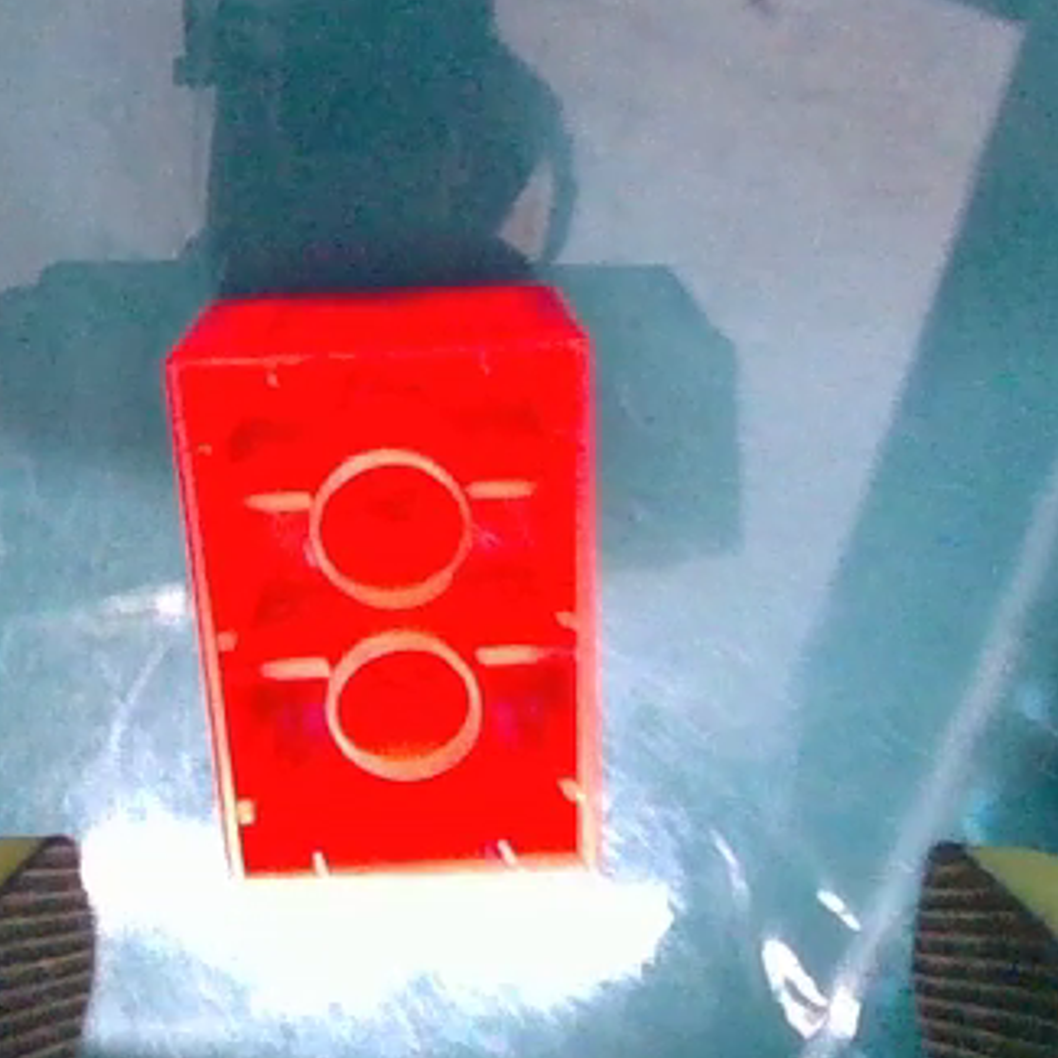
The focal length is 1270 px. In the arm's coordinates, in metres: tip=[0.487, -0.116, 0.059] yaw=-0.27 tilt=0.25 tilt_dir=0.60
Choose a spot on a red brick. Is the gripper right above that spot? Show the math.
Red brick: at (382, 584)
Going straight down, the gripper lands at: (475, 800)
Gap right in the image: about -0.007 m
Gap up in the image: about 0.020 m
Image right, in the arm's axes = (cos(yaw), sin(yaw)) = (cos(-0.27), sin(-0.27)) = (0.964, -0.267)
Image up, in the arm's axes = (-sin(yaw), cos(yaw)) = (0.267, 0.964)
Move = gap right * image right + gap up * image up = -0.007 * (0.964, -0.267) + 0.020 * (0.267, 0.964) = (-0.001, 0.021) m
Goal = tip + move = (0.487, -0.116) + (-0.001, 0.021) = (0.486, -0.095) m
Distance to move = sqrt((-0.001)^2 + 0.021^2) = 0.021 m
Lined up (within 0.02 m)? 0.021 >= 0.02, so no
